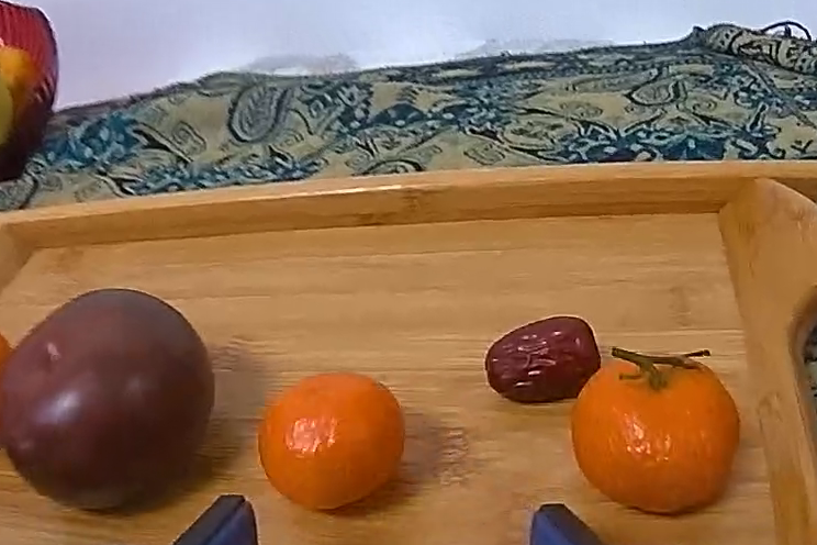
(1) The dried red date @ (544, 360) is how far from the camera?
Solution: Approx. 21.5 cm.
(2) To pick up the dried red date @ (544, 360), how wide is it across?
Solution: Approx. 2.2 cm.
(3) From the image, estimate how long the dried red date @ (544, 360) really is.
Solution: Approx. 3.1 cm.
